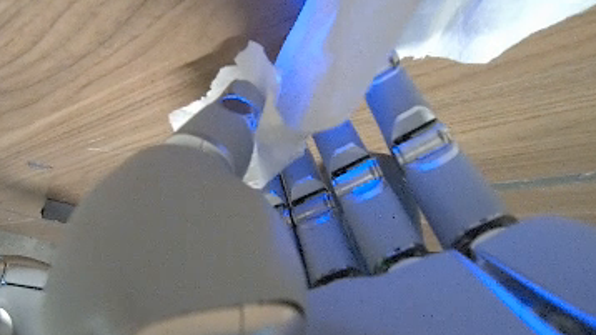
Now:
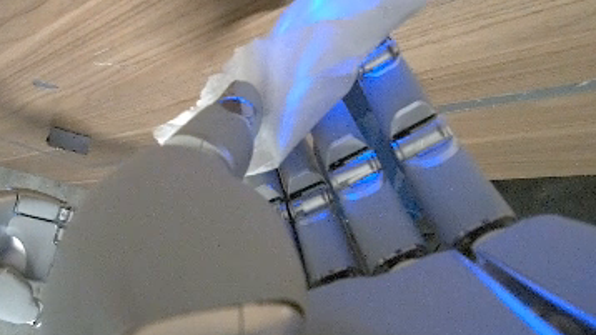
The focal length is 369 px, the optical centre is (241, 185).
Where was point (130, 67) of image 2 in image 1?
[125, 153]
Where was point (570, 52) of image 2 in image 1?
[571, 149]
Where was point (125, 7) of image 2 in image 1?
[119, 105]
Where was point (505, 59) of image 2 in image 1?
[505, 153]
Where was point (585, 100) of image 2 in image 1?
[589, 188]
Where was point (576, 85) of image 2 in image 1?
[580, 176]
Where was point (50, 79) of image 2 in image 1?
[45, 161]
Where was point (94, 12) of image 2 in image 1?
[88, 109]
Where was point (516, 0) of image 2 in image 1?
[514, 107]
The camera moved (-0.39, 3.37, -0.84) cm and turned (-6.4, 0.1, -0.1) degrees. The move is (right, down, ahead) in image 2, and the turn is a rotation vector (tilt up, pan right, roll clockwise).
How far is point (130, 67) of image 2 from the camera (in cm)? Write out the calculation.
Match in image 1: (125, 153)
Lens distortion: small, but non-square pixels can throw off triangulation
Estimated depth ≈ 32.4 cm
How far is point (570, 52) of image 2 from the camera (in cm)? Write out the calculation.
Match in image 1: (571, 149)
Lens distortion: small, but non-square pixels can throw off triangulation
Estimated depth ≈ 24.7 cm
